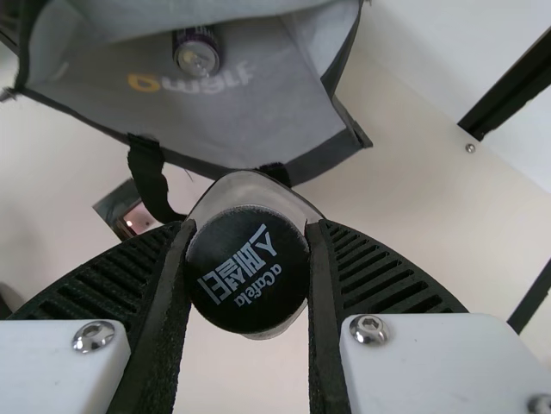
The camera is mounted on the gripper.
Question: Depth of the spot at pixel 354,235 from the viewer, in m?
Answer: approx. 0.105 m

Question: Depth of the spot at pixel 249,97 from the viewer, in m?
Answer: approx. 0.400 m

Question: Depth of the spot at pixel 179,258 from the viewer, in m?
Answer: approx. 0.096 m

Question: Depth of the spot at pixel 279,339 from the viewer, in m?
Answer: approx. 0.379 m

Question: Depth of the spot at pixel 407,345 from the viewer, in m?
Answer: approx. 0.060 m

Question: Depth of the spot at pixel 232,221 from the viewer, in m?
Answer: approx. 0.097 m

